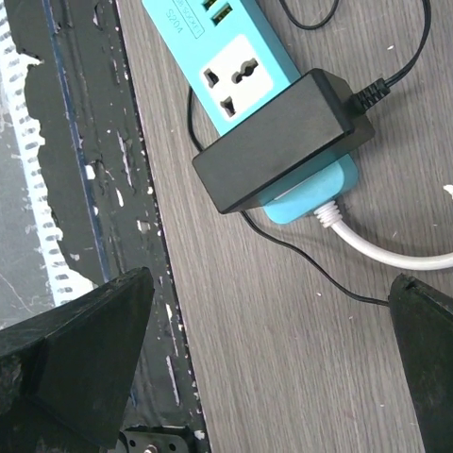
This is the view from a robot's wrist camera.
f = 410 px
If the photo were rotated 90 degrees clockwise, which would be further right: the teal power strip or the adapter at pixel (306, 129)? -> the teal power strip
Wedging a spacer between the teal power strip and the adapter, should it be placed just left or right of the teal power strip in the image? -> right
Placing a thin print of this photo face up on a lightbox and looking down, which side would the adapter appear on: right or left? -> right
